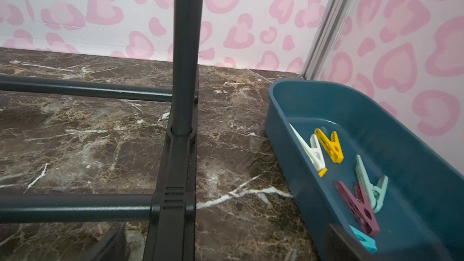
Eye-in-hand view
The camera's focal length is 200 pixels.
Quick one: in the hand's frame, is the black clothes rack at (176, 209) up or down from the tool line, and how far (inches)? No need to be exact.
It's 2 in down.
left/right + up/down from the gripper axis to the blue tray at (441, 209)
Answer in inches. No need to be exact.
To line the gripper up with the blue tray at (441, 209) in its own frame, it should move 9 in to the right and 4 in down.
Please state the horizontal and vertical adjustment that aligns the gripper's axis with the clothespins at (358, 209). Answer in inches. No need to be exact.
It's 6 in to the right and 4 in down.
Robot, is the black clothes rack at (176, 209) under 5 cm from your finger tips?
no
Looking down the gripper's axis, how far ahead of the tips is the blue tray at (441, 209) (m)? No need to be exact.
Around 0.08 m forward.
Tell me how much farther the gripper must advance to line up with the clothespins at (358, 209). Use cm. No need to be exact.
I'd say 9 cm.
